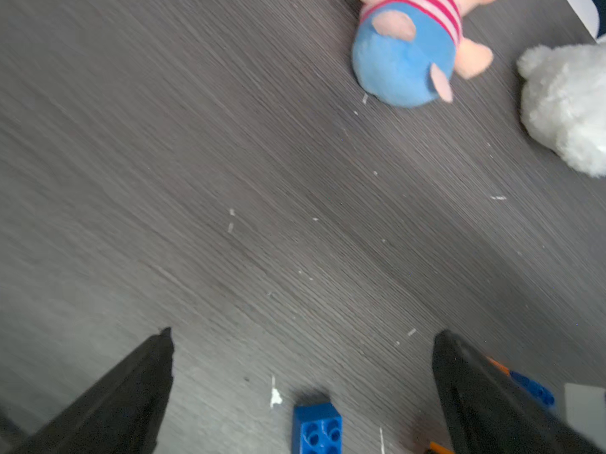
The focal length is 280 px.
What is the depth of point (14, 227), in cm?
17.2
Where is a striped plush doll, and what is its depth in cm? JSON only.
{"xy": [411, 28], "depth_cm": 19.4}
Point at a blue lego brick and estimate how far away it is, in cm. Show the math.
Location: (318, 428)
Edge pixels: (292, 427), (342, 427)
Size in pixels = 342 - 292 = 50 px
Real size: about 3.5 cm
Depth = focal length * real size / size in pixels = 280 * 3.5 / 50 = 19.6 cm
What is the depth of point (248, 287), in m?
0.21
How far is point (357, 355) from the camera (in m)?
0.23
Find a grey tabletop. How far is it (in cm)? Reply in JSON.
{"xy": [105, 167], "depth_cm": 19.2}
